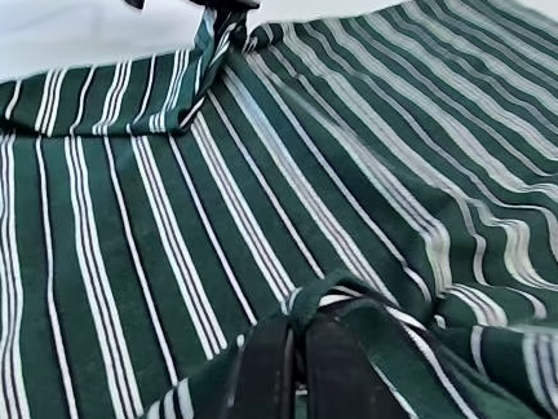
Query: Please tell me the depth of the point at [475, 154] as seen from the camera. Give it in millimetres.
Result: 242 millimetres
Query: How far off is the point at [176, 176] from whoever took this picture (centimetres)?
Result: 24.5 centimetres
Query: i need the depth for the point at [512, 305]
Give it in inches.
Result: 5.9 inches
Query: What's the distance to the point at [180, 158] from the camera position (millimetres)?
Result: 257 millimetres
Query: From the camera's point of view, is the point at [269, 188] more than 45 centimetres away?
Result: No
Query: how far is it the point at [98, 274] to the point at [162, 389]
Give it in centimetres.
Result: 7.3 centimetres
